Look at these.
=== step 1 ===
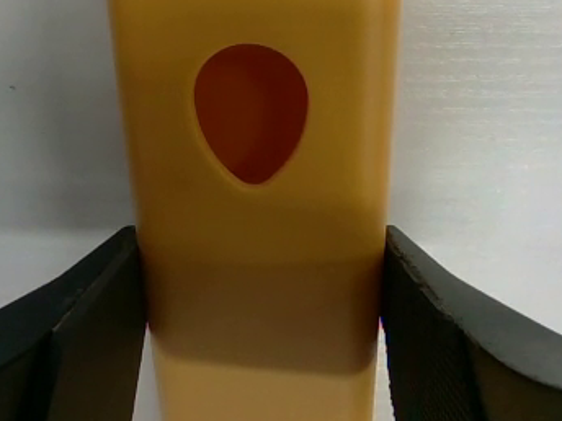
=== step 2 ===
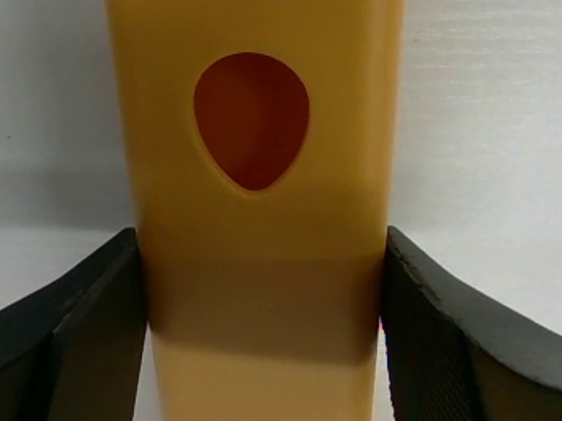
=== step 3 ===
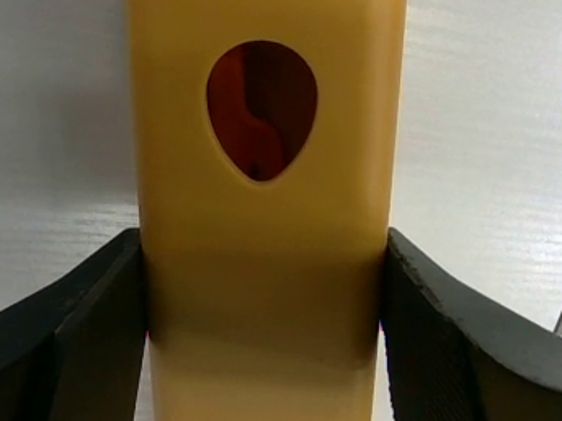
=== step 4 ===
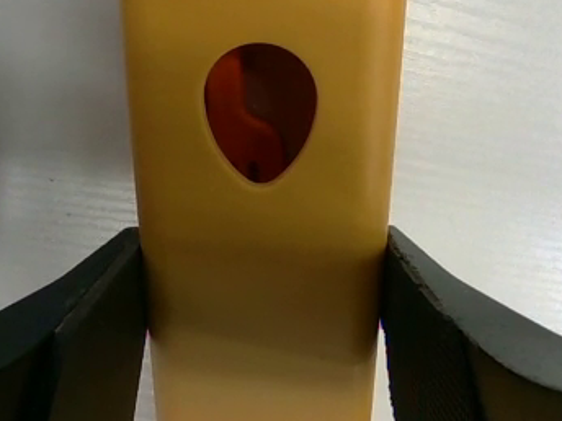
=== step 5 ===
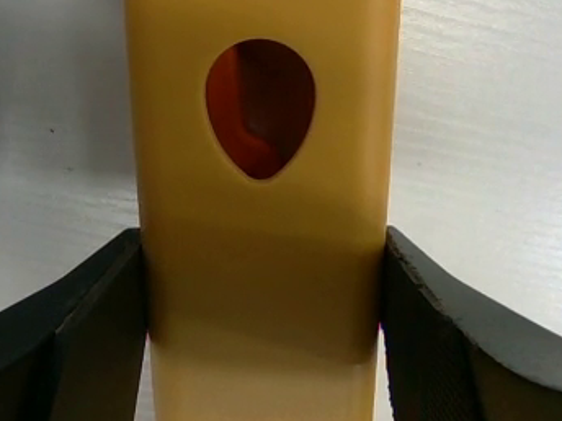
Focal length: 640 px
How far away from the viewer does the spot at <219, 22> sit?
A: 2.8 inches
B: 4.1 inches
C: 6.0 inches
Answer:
B
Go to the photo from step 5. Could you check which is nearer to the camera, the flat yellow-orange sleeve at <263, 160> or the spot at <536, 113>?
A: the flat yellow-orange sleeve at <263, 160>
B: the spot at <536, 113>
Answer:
A
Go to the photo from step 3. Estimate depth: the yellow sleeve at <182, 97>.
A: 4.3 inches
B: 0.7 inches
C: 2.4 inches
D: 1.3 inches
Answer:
A
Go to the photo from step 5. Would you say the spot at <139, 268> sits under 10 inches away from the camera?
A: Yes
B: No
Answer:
A
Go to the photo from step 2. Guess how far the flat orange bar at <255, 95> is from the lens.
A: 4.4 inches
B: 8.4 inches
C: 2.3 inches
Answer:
A
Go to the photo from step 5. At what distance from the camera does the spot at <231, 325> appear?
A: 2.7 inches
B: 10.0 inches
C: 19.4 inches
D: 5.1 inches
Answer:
D
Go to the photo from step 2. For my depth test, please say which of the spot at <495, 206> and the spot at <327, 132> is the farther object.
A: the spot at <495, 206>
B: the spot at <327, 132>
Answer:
A
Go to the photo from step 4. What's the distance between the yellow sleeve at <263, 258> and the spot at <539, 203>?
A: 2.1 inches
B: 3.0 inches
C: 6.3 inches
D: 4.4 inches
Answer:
D
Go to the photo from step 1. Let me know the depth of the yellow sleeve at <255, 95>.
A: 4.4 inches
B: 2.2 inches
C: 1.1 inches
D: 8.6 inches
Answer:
A
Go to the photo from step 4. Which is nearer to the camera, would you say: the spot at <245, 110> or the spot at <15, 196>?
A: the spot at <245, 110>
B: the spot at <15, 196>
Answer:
A
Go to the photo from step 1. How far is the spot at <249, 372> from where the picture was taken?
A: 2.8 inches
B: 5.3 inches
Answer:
B
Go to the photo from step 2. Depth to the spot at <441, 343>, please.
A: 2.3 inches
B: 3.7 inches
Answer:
B
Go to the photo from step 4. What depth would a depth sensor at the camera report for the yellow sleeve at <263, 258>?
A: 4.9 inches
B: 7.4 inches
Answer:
A
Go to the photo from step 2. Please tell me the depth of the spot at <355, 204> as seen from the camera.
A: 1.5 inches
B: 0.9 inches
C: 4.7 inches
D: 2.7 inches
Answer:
C
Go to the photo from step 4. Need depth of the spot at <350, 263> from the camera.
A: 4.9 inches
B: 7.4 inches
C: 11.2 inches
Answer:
A
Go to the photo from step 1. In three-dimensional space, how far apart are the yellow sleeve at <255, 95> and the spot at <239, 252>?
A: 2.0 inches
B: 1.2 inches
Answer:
B
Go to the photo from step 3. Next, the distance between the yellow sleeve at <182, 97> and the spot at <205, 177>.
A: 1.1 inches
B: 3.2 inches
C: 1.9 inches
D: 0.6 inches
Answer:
D
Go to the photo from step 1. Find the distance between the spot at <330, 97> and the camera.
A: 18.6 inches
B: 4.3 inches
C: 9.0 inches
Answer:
B
